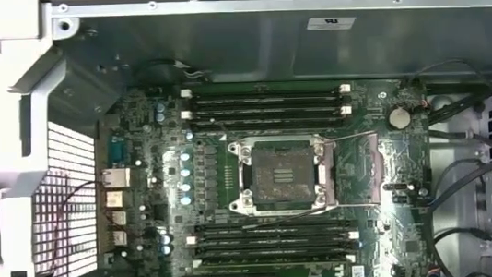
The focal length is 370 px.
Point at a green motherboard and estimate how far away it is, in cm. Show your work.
Position in the image: (276, 181)
Opposite edges: (113, 228), (421, 222)
Span in the image = √((421 − 113)² + (228 − 222)²) = 308 px
True span ≈ 29.1 cm
Depth = focal length × true span / span in the image = 370 × 29.1 / 308 = 35.0 cm
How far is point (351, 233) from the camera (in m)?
0.333
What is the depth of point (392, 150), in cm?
35.5
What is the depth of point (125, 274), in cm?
33.3
